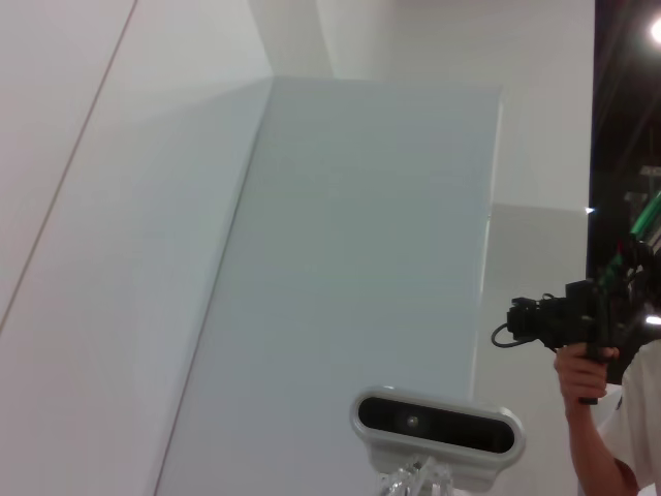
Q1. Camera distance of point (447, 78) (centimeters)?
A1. 228 centimeters

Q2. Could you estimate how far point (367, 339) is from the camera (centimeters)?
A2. 86 centimeters

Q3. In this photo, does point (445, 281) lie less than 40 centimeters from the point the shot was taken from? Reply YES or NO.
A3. NO

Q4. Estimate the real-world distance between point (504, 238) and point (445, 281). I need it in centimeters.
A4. 118 centimeters

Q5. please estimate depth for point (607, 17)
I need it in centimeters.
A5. 385 centimeters

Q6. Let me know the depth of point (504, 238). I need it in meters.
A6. 1.99 meters

